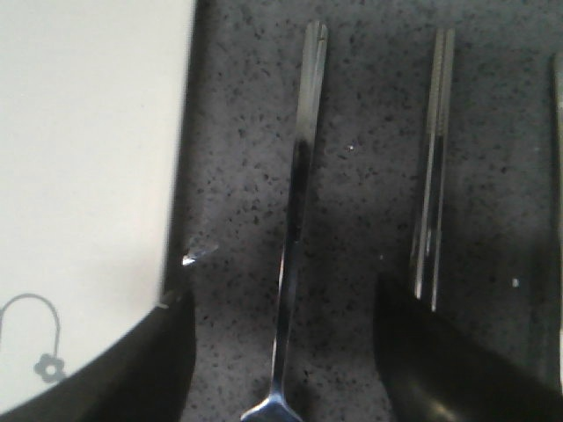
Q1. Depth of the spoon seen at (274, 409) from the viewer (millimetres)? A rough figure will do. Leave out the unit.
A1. 164

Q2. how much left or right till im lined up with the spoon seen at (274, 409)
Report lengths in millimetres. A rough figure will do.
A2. left 5

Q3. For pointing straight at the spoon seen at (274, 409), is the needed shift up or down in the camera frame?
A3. down

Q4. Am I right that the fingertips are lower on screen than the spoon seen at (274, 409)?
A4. no

